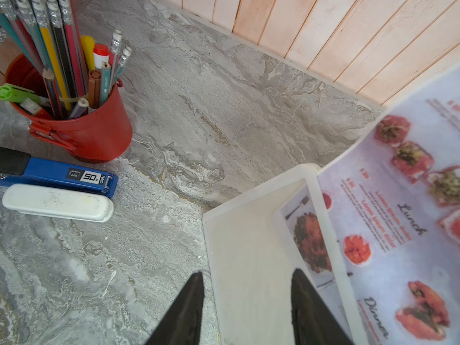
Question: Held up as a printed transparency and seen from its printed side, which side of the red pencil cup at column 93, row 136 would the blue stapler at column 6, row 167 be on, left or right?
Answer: left

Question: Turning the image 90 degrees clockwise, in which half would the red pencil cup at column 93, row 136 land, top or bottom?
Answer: top

